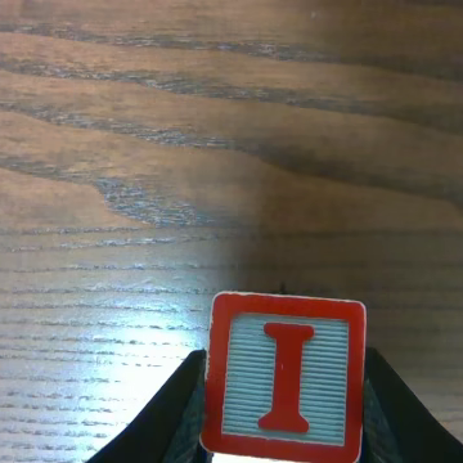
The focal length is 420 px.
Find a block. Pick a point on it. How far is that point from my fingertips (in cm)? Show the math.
Where the fingertips would meet: at (274, 382), depth ≈ 9.5 cm
Block: at (286, 353), depth ≈ 7.9 cm
Forward = object depth - fingertip depth = 7.9 - 9.5 = -1.6 cm
Right of the fingertips ≈ 0.2 cm
Down from the fingertips ≈ -1.1 cm
Distance = √(forward² + right² + down²) = √((-1.6)² + 0.2² + (-1.1)²) = 2.0 cm
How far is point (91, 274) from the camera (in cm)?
11.3
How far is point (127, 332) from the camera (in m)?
0.11
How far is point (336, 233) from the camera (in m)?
0.11
